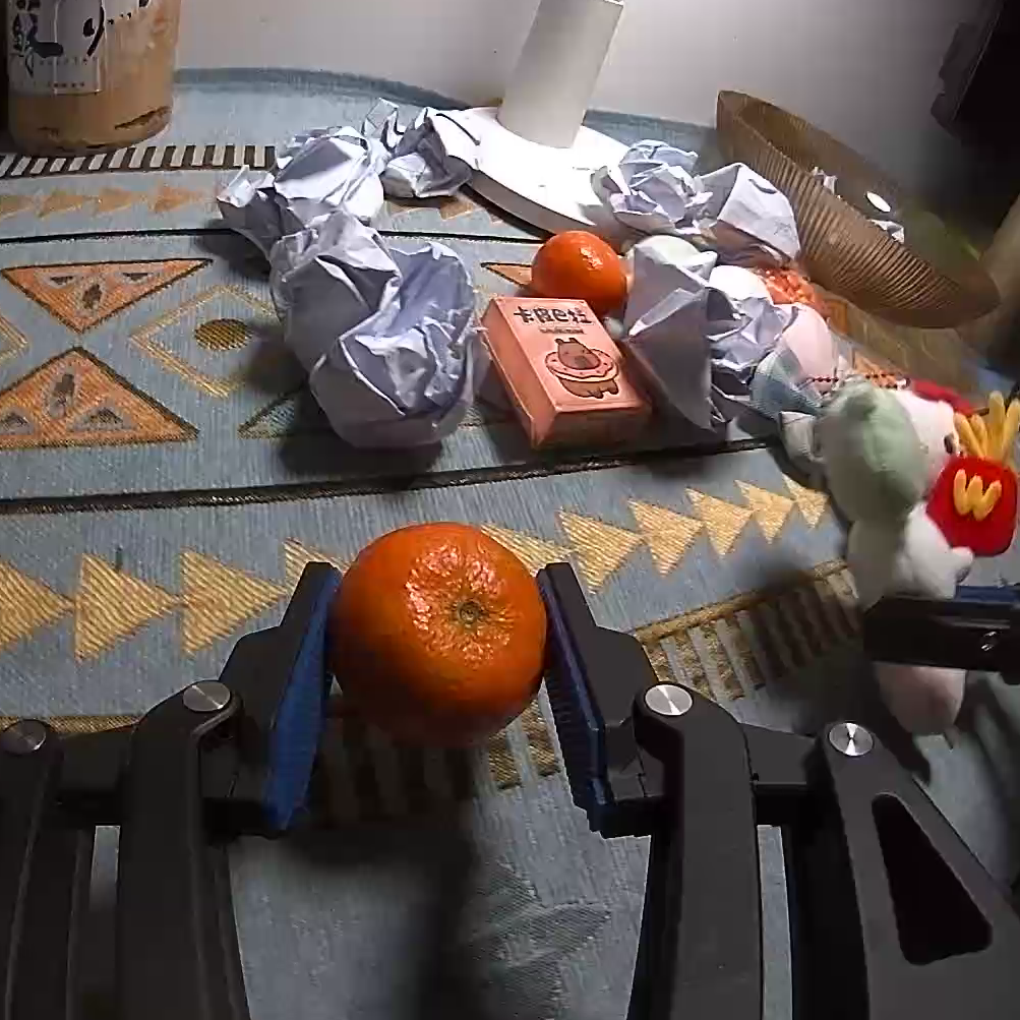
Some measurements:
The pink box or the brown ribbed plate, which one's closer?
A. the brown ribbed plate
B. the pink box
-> B
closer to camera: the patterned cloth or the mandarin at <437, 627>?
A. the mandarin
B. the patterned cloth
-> A
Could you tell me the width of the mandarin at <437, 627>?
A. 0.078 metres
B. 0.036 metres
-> B
